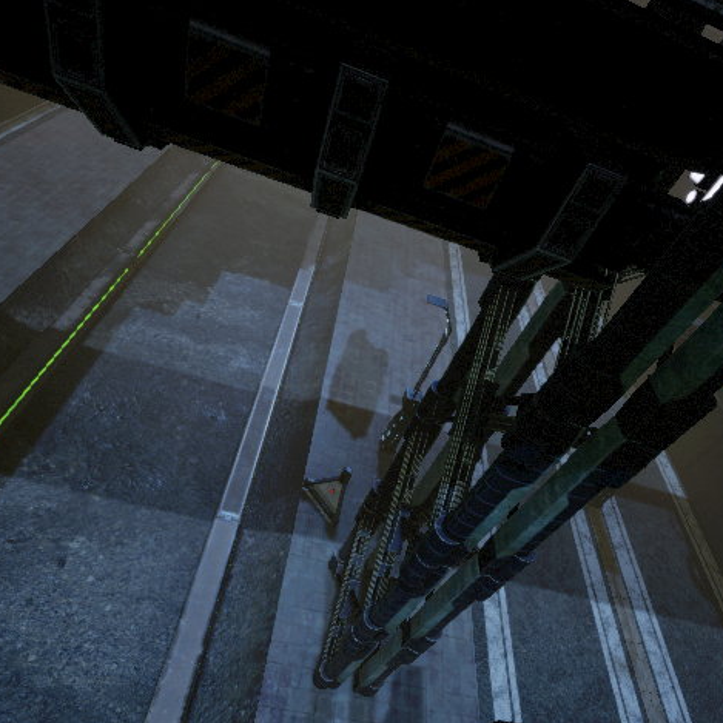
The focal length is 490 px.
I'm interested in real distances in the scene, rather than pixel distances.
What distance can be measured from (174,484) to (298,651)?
5.82 metres

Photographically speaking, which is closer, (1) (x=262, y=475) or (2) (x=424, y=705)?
(2) (x=424, y=705)

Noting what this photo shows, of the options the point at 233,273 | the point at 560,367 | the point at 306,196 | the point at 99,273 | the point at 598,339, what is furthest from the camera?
the point at 306,196

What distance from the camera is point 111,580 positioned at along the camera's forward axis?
11596mm

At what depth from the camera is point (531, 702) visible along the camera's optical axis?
11.2 m

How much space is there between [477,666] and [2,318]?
16652mm

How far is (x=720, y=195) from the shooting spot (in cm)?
323

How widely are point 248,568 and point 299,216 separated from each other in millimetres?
19898

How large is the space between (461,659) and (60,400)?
1323 cm

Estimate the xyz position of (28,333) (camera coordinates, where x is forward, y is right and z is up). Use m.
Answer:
(15.89, -10.43, 0.84)

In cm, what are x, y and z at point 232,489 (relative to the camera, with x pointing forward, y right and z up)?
(1345, -354, -353)

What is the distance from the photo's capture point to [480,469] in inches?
641

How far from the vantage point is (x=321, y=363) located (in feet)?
60.0

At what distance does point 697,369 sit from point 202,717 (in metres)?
11.4

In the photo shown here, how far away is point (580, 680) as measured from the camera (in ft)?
39.2

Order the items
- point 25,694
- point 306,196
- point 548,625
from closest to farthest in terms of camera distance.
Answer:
point 25,694
point 548,625
point 306,196

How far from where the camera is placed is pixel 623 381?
13.5ft

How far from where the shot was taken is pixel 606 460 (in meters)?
4.77

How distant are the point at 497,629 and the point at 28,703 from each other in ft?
34.4

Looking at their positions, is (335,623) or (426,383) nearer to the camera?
(335,623)

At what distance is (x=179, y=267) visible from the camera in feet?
69.0

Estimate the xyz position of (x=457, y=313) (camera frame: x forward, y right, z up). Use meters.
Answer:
(23.07, 4.48, 2.19)

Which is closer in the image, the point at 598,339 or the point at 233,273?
the point at 598,339
